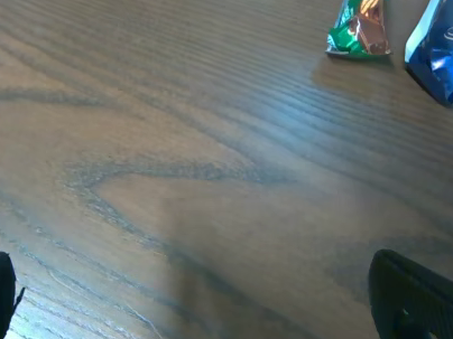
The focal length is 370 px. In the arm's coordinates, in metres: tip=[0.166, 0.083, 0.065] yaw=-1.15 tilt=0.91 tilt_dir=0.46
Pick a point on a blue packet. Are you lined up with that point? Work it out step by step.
Blue packet: pixel (447, 38)
Where the gripper would land if it went straight down: (194, 303)
Offset right in the picture ≈ 0.134 m
Offset up in the picture ≈ 0.125 m
Picture right, in the arm's axes = (cos(yaw), sin(yaw)) = (cos(-1.15), sin(-1.15)) = (0.408, -0.913)
Picture up, in the arm's axes = (-sin(yaw), cos(yaw)) = (0.913, 0.408)
Move = offset right × picture right + offset up × picture up = 0.134 × (0.408, -0.913) + 0.125 × (0.913, 0.408) = (0.169, -0.071) m
Goal = tip + move = (0.166, 0.083) + (0.169, -0.071) = (0.335, 0.012) m
Length of the move = √(0.169² + (-0.071)²) = 0.183 m
Lined up (within 0.02 m)? 0.183 ≥ 0.02, so no
